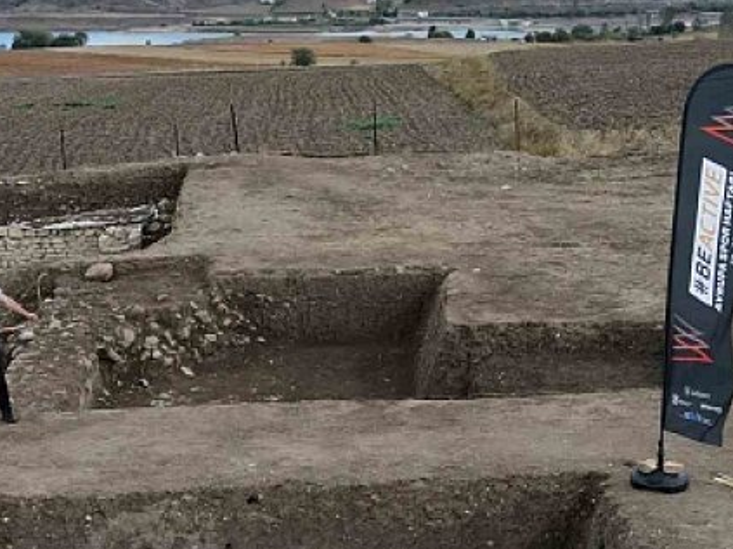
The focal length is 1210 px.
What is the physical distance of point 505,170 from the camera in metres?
24.1

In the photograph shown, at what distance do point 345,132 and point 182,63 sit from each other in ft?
124

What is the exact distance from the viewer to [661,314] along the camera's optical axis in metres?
13.5

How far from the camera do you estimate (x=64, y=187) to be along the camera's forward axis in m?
23.3

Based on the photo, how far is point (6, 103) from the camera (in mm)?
50051

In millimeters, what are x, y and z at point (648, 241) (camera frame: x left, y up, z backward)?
(-4064, 471, -17527)

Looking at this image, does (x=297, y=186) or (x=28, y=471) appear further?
(x=297, y=186)

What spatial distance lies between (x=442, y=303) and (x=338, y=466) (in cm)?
516

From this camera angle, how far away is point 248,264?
53.5ft

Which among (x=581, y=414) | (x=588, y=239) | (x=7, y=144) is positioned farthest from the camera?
(x=7, y=144)

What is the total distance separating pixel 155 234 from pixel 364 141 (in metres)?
15.2

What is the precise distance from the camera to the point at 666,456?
9.62 metres

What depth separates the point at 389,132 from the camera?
37.9 m

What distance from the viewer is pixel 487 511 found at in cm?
926

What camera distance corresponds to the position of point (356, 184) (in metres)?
22.4

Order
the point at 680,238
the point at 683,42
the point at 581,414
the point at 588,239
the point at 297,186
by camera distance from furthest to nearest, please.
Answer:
1. the point at 683,42
2. the point at 297,186
3. the point at 588,239
4. the point at 581,414
5. the point at 680,238

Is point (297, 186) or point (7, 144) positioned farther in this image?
point (7, 144)

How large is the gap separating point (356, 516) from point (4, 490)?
2.73 meters

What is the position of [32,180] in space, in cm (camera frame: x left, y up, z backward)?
(657, 184, -2361)

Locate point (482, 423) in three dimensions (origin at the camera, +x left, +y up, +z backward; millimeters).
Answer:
(-1021, -1313, -10639)

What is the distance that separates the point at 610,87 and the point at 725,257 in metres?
41.9

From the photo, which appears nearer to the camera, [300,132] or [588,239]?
[588,239]

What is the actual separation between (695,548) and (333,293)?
8.47m
